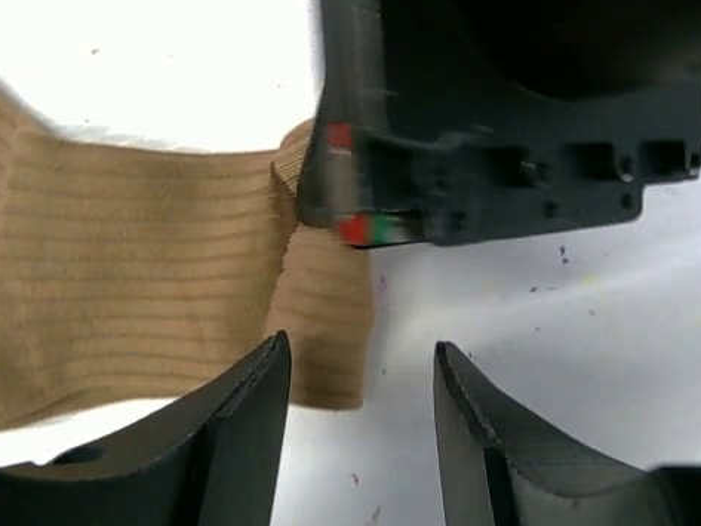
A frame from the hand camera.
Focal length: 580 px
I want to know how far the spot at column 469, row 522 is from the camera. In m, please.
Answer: Its depth is about 0.084 m.
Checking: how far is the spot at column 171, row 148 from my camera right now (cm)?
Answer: Around 19.7 cm.
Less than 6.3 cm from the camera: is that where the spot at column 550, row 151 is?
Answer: No
